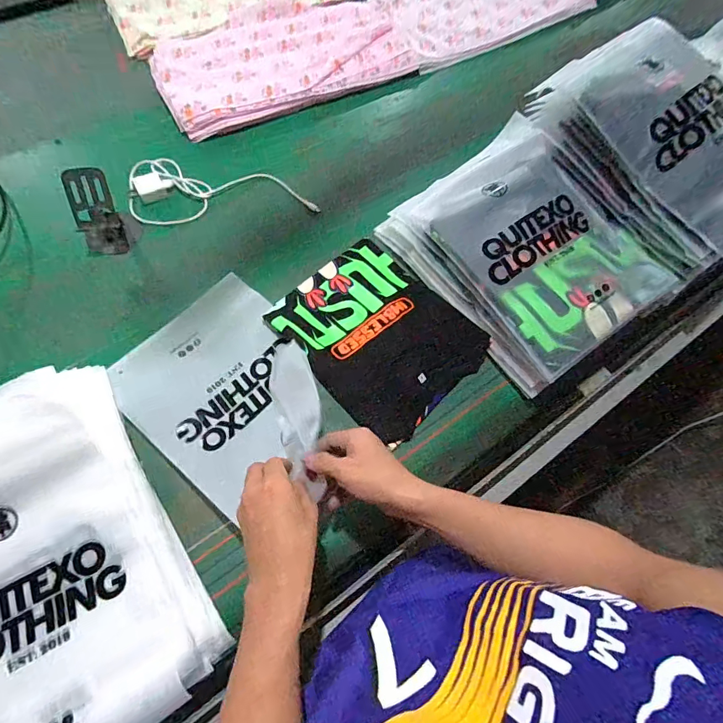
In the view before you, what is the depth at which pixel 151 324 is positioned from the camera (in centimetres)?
63.4

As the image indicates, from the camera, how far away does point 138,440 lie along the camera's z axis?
0.54 metres

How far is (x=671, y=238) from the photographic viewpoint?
577 millimetres

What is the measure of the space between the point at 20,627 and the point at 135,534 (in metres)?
0.14

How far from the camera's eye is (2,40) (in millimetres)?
824

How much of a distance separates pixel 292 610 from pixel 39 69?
104.4cm

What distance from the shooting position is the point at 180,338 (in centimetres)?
60.8

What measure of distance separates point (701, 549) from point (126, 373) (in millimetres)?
1062

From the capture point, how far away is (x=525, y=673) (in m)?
0.25

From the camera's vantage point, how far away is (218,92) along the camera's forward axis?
75.0cm

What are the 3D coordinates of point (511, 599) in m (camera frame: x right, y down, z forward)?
(0.113, 0.179, 0.312)

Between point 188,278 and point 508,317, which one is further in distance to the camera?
point 188,278

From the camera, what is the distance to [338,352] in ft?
1.98

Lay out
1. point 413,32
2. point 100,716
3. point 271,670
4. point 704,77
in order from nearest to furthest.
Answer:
1. point 271,670
2. point 100,716
3. point 704,77
4. point 413,32

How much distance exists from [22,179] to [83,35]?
1.328ft

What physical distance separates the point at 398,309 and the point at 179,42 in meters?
0.69

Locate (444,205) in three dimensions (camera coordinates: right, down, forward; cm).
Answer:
(12.2, -22.9, 60.9)

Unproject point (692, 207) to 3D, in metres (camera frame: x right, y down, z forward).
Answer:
(0.437, -0.203, 0.547)

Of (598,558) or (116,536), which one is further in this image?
(116,536)

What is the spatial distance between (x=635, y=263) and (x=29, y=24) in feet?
4.10

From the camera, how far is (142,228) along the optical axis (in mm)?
672

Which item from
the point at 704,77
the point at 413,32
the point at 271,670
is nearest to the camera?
the point at 271,670

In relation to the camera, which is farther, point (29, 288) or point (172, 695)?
point (29, 288)
